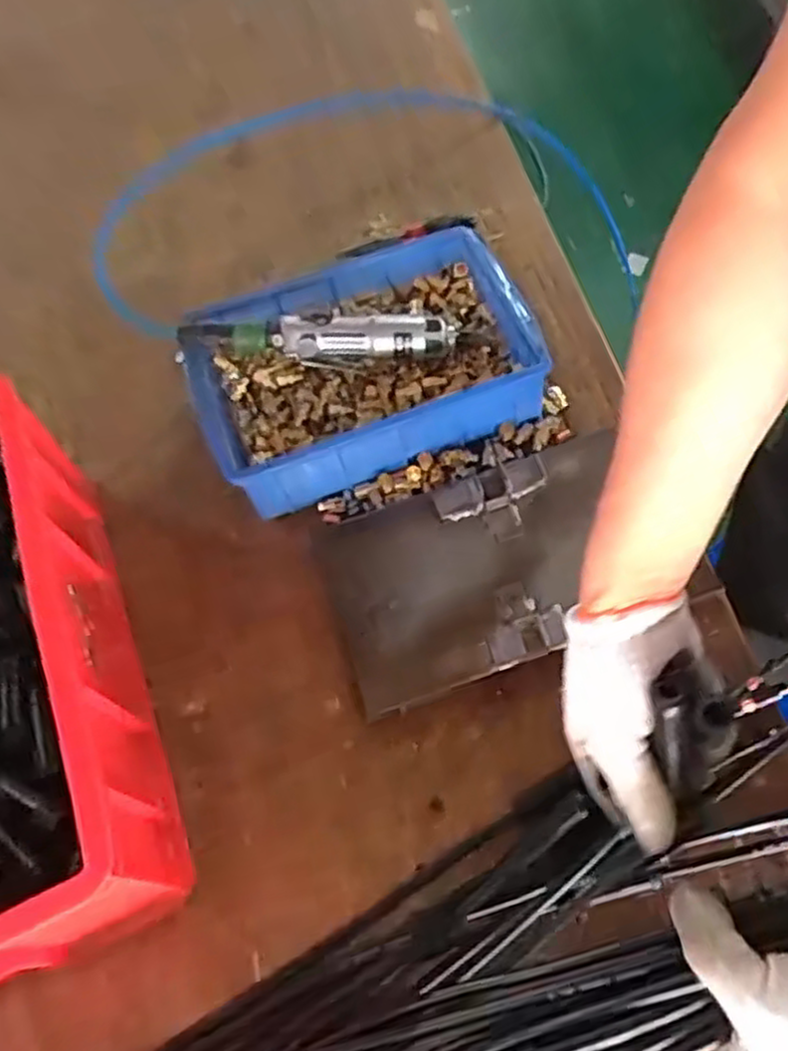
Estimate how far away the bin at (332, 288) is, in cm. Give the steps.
Edge pixels: (200, 429), (526, 302)
True size ≈ 32.6 cm
Size in pixels = sqrt((526 - 200)^2 + (429 - 302)^2) = 350 px
Focal length ≈ 780 px
Depth = focal length * true size / size in pixels = 780 * 32.6 / 350 = 72.7 cm
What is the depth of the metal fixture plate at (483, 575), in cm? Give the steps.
Edge pixels: (314, 554), (613, 446)
True size ≈ 26.8 cm
Size in pixels = sqrt((613 - 314)^2 + (554 - 446)^2) = 318 px
Depth = focal length * true size / size in pixels = 780 * 26.8 / 318 = 65.7 cm
